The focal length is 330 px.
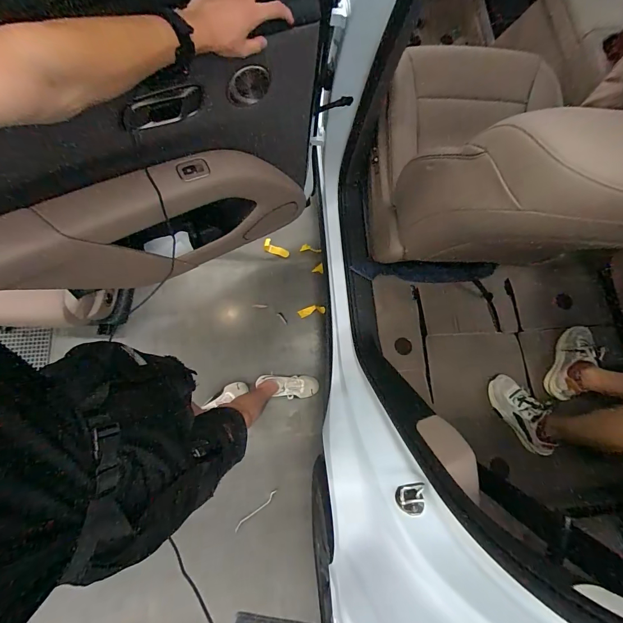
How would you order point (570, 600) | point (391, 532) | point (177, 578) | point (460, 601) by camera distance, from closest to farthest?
point (570, 600)
point (460, 601)
point (391, 532)
point (177, 578)

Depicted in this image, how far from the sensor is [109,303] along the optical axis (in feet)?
4.179

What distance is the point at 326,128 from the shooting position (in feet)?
3.497

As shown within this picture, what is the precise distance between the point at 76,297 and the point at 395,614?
1.332 metres

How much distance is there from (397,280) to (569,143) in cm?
77.8

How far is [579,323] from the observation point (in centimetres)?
108.6

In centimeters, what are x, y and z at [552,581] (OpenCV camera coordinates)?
(26.7, 30.1, 36.3)

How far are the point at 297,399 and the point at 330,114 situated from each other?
1.081 meters

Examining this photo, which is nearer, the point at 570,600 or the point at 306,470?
the point at 570,600

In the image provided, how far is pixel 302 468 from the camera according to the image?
1.367 m

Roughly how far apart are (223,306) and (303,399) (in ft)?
1.834

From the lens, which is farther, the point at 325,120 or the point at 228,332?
the point at 228,332

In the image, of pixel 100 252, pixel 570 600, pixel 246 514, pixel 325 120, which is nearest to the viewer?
pixel 570 600

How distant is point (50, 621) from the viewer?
133.3 centimetres

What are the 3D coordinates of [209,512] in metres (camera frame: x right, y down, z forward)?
(-0.390, 0.771, 1.251)

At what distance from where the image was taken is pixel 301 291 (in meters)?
1.533

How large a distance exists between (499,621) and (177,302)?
4.724 feet

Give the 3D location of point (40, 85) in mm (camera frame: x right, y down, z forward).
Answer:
(-249, -207, 300)

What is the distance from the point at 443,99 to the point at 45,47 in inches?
38.91

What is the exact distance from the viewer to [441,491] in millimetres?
540

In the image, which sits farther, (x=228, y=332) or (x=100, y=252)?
(x=228, y=332)

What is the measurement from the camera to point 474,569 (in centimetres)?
45.6

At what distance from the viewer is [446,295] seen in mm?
1199
